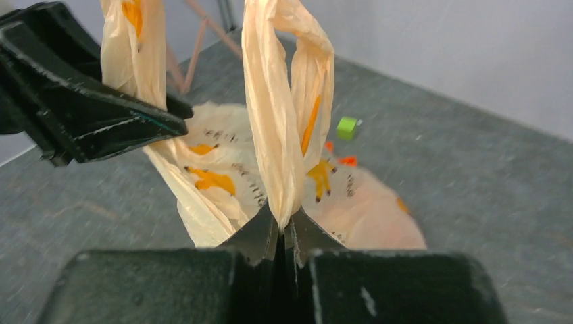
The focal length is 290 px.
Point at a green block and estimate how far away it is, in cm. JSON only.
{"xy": [346, 125], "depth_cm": 47.0}
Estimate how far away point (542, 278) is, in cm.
31.8
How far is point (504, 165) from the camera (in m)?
0.42
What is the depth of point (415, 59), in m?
0.53
